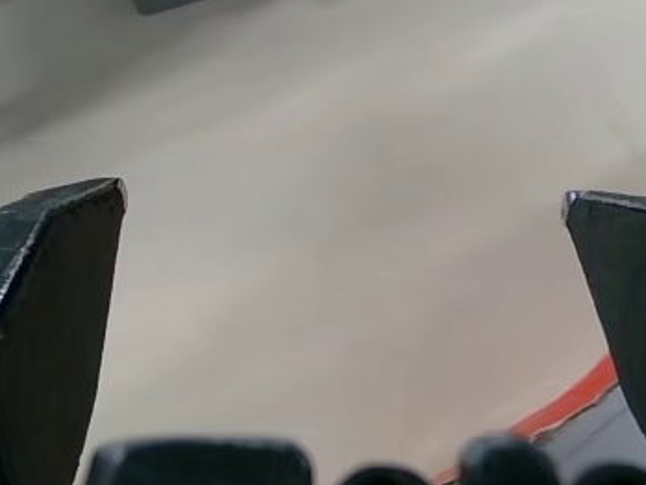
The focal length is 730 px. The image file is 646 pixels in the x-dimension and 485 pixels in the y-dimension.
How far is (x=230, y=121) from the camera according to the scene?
0.954ft

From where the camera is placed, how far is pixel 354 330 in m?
0.23

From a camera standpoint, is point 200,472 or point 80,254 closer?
point 200,472

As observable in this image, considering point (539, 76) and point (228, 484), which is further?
point (539, 76)

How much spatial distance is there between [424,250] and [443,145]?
0.167ft

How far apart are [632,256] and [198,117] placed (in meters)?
0.23

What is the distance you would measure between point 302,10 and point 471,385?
195 millimetres

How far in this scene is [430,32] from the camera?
31.9cm

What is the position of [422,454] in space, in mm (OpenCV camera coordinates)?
(27, 58, 209)

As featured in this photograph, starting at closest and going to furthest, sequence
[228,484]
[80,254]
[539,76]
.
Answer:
[228,484] < [80,254] < [539,76]

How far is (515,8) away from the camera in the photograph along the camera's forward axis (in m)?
0.33

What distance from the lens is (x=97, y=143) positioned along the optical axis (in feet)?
0.94

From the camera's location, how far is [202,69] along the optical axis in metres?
0.31

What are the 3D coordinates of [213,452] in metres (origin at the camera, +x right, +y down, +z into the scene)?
(-0.008, 0.015, 0.054)

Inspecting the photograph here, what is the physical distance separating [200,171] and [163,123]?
33mm

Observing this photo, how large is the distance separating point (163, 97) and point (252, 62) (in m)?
0.04

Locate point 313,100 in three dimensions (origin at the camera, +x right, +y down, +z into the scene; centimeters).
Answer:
(-0.4, -5.8, 29.6)

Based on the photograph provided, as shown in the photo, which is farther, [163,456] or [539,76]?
[539,76]

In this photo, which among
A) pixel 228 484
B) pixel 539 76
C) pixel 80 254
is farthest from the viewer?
pixel 539 76

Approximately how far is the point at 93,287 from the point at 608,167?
226mm

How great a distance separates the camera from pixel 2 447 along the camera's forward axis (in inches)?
2.46

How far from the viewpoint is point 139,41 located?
1.056 feet

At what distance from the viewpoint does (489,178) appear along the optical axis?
0.877ft
